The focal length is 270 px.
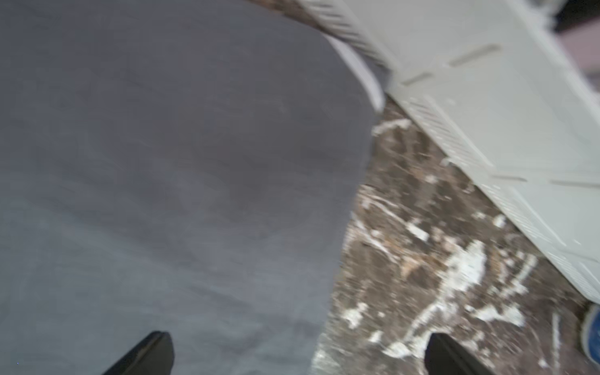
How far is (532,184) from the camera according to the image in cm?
15.1

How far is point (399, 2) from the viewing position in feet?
0.366

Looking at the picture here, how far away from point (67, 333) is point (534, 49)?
23.4cm

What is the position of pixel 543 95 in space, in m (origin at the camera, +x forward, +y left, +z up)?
(0.105, -0.094, 0.033)

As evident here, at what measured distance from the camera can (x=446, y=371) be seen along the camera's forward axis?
8.7 centimetres

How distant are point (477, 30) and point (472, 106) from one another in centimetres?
4.2

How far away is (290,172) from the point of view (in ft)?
0.532

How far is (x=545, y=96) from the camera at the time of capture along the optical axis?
4.13 inches

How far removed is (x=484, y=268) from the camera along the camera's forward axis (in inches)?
8.14

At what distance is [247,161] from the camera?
6.09 inches

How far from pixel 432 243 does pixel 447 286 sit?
0.035 metres

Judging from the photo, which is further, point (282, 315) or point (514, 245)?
point (514, 245)

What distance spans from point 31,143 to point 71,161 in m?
0.018

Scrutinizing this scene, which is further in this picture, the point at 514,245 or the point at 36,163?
the point at 514,245

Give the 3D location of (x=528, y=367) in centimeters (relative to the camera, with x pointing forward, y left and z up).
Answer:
(22.9, -19.6, -14.4)

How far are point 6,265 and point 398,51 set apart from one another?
0.213m

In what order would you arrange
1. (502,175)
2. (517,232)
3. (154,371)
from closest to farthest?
(154,371)
(502,175)
(517,232)

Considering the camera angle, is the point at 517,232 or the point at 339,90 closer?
the point at 339,90

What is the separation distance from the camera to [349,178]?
0.565ft

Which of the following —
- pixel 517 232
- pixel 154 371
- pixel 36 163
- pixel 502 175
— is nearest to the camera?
pixel 154 371

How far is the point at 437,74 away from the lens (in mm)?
130

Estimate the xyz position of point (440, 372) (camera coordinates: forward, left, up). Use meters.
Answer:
(0.092, -0.048, -0.060)
